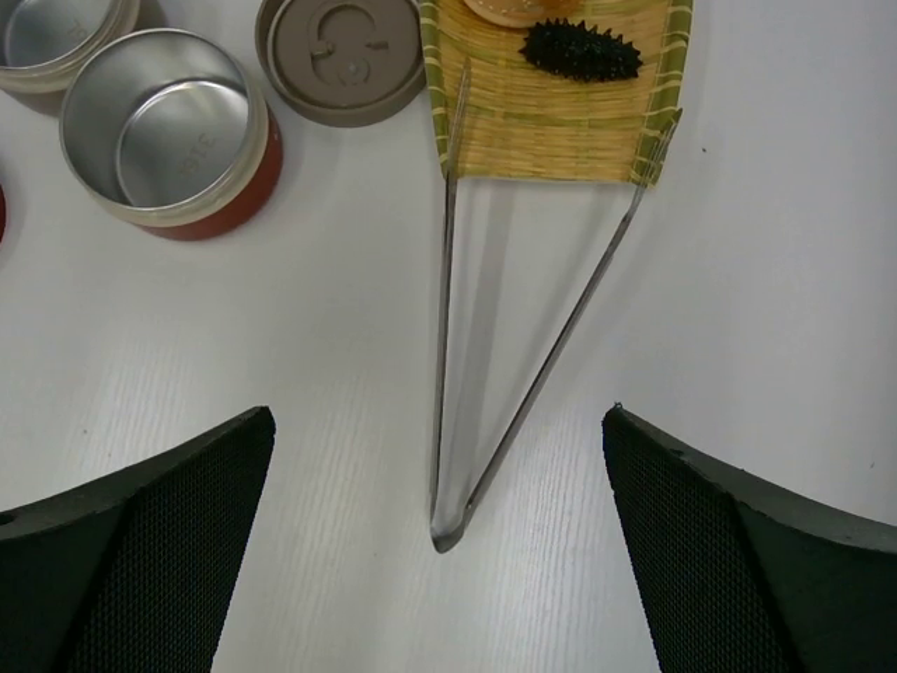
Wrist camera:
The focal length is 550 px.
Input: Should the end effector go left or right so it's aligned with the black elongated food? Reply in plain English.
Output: Right, as far as I can tell.
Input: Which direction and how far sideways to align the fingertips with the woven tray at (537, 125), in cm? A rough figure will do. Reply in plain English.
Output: Close to 6 cm to the right.
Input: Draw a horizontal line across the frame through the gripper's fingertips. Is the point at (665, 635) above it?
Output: No.
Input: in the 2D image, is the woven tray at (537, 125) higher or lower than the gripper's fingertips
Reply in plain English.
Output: The woven tray at (537, 125) is higher in the 2D image.
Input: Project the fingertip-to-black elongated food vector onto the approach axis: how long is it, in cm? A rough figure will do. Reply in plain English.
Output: Approximately 27 cm.
